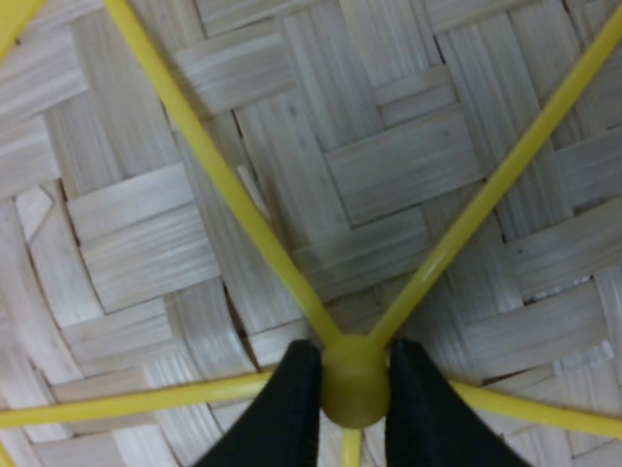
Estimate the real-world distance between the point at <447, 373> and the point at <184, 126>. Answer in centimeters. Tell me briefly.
Best guess: 8.0 cm.
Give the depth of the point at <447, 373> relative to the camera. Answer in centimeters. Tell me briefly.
Roughly 13.1 cm.
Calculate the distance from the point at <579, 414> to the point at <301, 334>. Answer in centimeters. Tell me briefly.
Around 6.7 cm.
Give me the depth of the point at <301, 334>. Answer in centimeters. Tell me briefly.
Roughly 13.0 cm.
